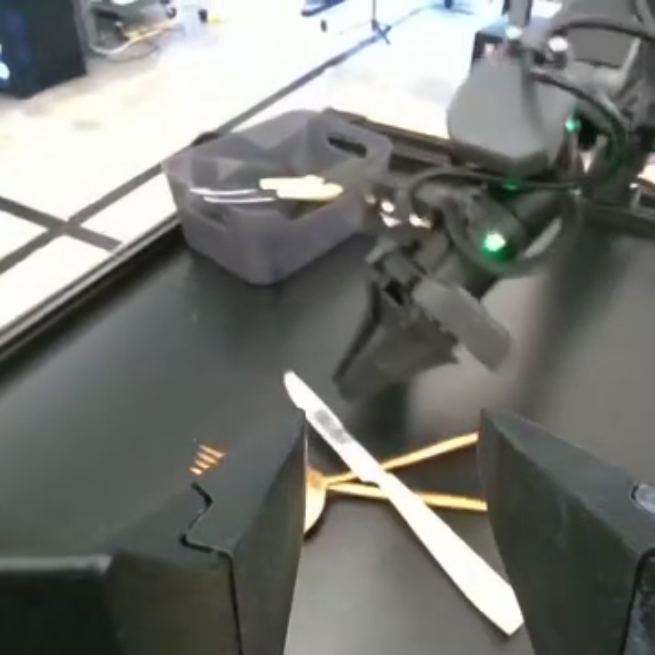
[request] How far across, left or right, is the knife from the jaws, in millimeters? A rough figure will do. Return JSON. Positive means right.
[reply] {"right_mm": 68}
[request] How far is the knife displaced vertically from the end effector's aim, in the end effector frame, in millimeters? A rough figure will do. Return JSON. Count down as positive.
[reply] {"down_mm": 187}
[request] remaining fingertip advance to the knife, in millimeters? A rough figure will do. Return JSON.
[reply] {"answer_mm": 162}
[request] you're the gripper. is the grey bin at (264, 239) less than 620 mm from your fingertips? Return JSON.
[reply] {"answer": true}
